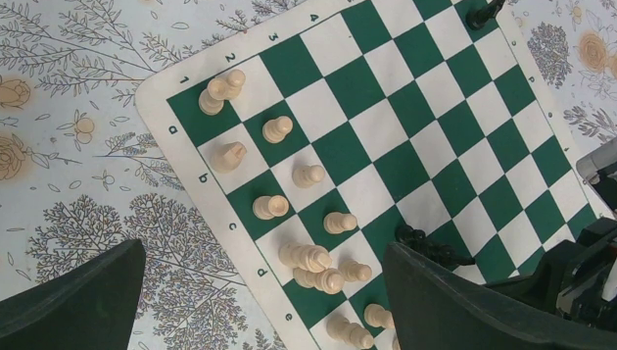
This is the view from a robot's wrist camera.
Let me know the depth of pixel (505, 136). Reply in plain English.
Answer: In this image, the depth of pixel (505, 136) is roughly 15.2 inches.
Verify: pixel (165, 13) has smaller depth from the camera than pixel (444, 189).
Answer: yes
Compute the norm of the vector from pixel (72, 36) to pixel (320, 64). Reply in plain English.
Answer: Taking depth into account, pixel (72, 36) and pixel (320, 64) are 6.7 inches apart.
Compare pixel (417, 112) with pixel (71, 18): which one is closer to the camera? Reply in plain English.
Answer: Comparing how far pixel (417, 112) and pixel (71, 18) are from the camera, the nearer is pixel (71, 18).
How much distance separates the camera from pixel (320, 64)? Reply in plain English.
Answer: The picture puts pixel (320, 64) at a depth of 12.6 inches.
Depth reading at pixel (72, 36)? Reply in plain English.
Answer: The estimated depth of pixel (72, 36) from the camera is 10.0 inches.
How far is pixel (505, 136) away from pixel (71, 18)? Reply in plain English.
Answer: Pixel (71, 18) lies at a distance from pixel (505, 136) of about 13.9 inches.
